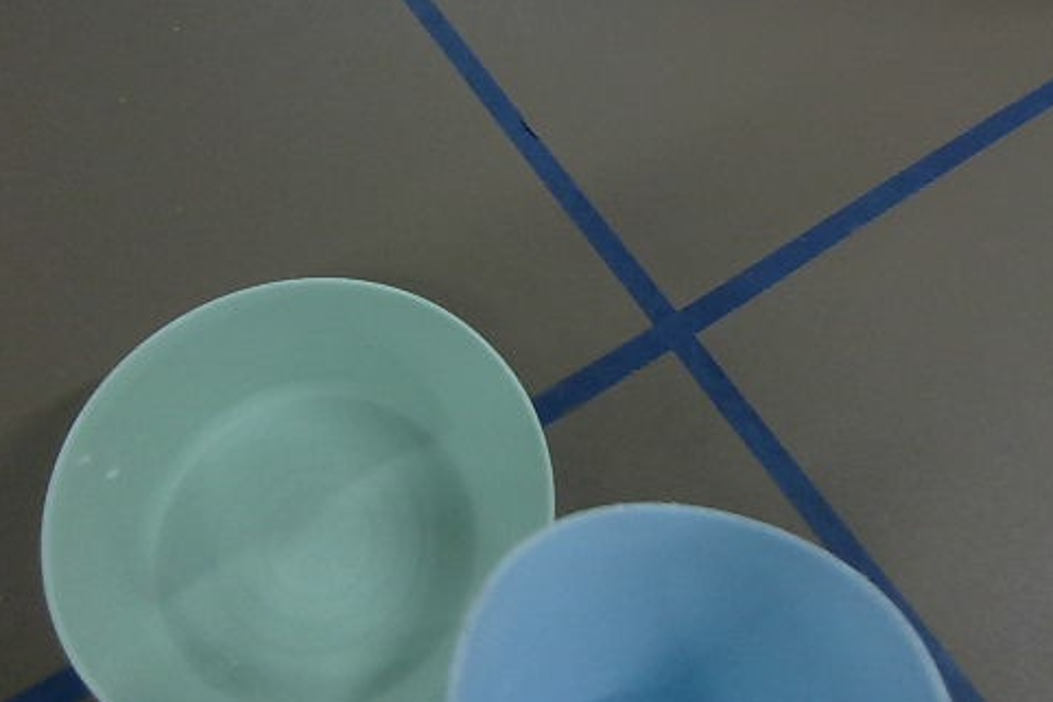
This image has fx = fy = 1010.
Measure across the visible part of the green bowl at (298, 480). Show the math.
Real size: about 12.1 cm
Edge pixels: (44, 506), (551, 506)
Size in pixels = 551 - 44 = 507 px
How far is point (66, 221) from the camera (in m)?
0.327
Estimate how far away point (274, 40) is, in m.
0.382
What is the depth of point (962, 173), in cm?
40.0
